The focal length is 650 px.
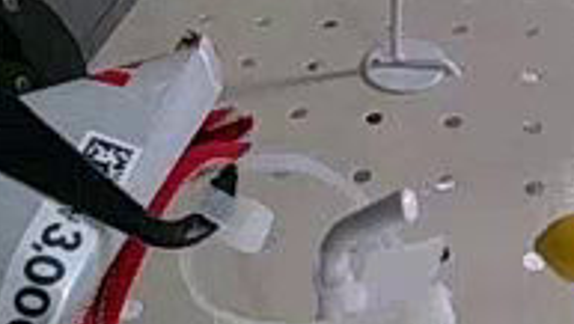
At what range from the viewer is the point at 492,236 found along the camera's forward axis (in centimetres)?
19.4

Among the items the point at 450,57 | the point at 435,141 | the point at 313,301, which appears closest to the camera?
the point at 313,301

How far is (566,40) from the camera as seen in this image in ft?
0.830

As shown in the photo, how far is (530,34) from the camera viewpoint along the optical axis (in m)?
0.262

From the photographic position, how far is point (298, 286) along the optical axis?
0.636 ft

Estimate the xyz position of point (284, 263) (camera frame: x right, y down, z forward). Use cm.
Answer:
(0.0, 3.1, 20.0)

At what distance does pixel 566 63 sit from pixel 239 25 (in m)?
0.143

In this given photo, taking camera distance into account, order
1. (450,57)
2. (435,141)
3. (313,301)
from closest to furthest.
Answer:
(313,301) → (435,141) → (450,57)

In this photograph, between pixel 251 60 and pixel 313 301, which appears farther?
pixel 251 60

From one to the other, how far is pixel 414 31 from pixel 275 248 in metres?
0.122

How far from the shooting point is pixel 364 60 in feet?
0.855

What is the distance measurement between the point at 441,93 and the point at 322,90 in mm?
46

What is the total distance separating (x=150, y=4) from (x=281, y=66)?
3.38 inches

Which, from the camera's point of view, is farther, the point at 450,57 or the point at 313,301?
the point at 450,57

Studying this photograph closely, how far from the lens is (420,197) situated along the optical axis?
20.9 centimetres

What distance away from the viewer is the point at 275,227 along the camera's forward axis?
0.691ft

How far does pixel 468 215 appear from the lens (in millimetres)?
200

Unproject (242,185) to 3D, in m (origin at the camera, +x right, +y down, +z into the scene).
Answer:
(-0.014, 0.008, 0.225)

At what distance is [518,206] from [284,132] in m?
0.089

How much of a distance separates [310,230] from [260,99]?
6.8 cm

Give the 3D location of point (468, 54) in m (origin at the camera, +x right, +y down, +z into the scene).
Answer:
(0.074, -0.044, 0.255)

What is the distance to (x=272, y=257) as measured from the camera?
20.3 cm
